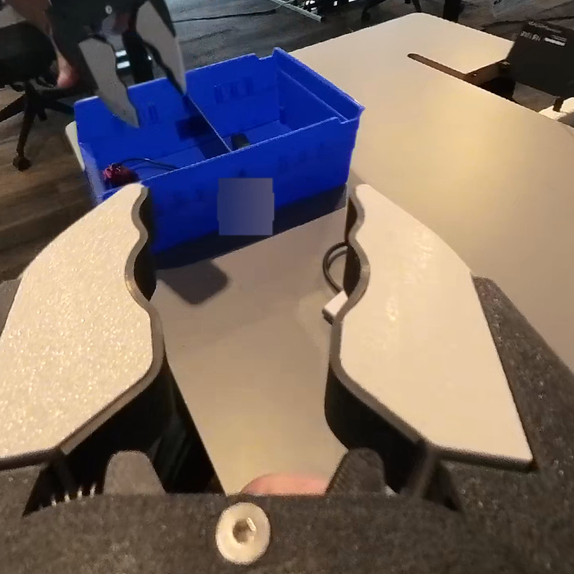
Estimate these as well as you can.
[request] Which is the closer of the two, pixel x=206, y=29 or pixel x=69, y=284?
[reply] Closer: pixel x=69, y=284
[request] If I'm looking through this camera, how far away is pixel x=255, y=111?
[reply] About 61.4 cm.
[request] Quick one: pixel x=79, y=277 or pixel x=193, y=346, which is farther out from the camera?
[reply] Farther: pixel x=193, y=346
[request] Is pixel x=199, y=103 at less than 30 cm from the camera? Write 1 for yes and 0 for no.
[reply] 0
